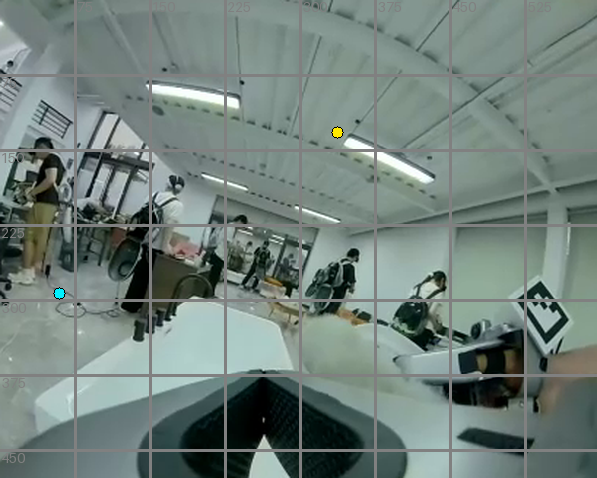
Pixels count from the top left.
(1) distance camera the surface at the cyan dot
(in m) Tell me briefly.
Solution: 1.39m or so.
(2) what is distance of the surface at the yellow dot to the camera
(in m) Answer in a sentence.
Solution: That's 2.75m.
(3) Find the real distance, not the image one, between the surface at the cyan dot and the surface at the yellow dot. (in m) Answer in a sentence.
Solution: I'd say 3.69m.
